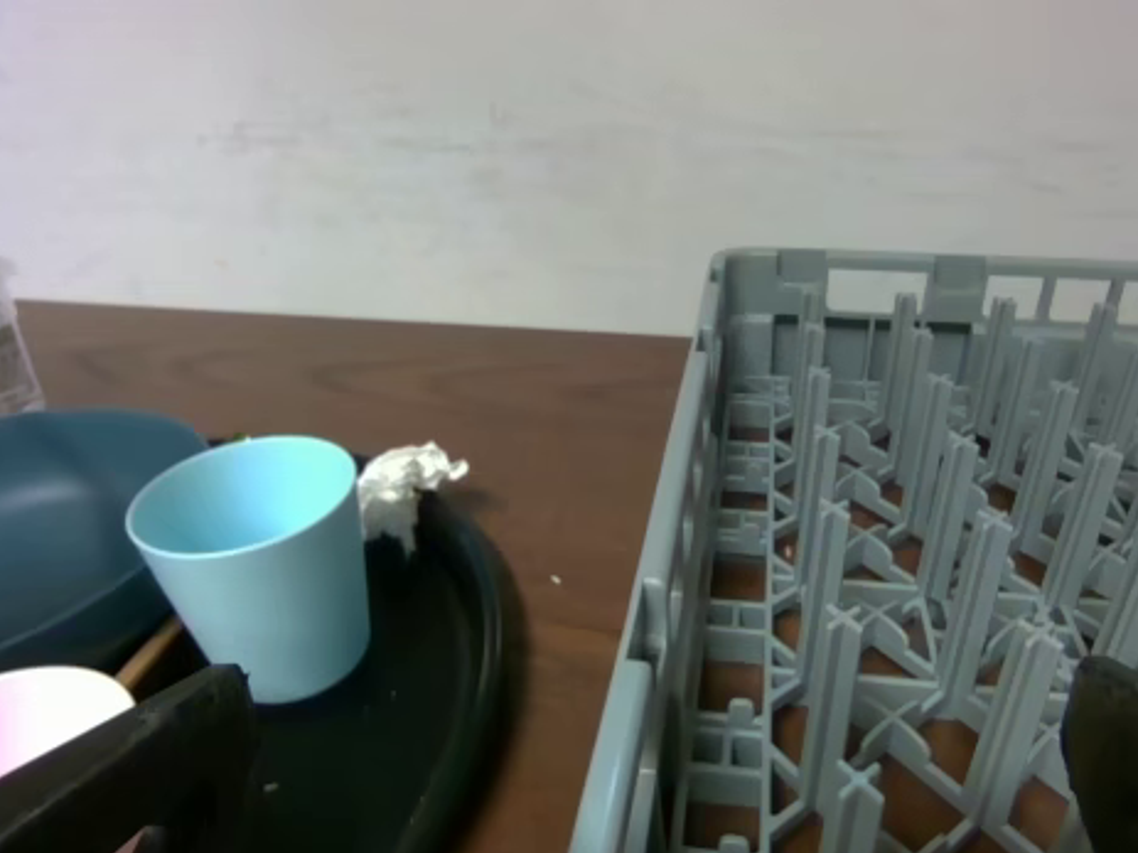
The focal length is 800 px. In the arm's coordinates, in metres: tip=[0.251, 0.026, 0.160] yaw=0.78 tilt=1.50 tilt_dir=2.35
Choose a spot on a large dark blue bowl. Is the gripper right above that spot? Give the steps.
Large dark blue bowl: at (18, 588)
Spot straight below the gripper: below the picture
Error right in the picture ≈ -0.300 m
Error up in the picture ≈ 0.218 m
Picture right, in the arm's axes = (cos(yaw), sin(yaw)) = (cos(0.78), sin(0.78)) = (0.711, 0.703)
Picture up, in the arm's axes = (-sin(yaw), cos(yaw)) = (-0.703, 0.711)
Move = error right * picture right + error up * picture up = -0.300 * (0.711, 0.703) + 0.218 * (-0.703, 0.711) = (-0.367, -0.056) m
New position = tip + move = (0.251, 0.026) + (-0.367, -0.056) = (-0.116, -0.030) m
Length of the move = sqrt((-0.367)^2 + (-0.056)^2) = 0.371 m
Lined up (within 0.02 m)? 0.371 >= 0.02, so no
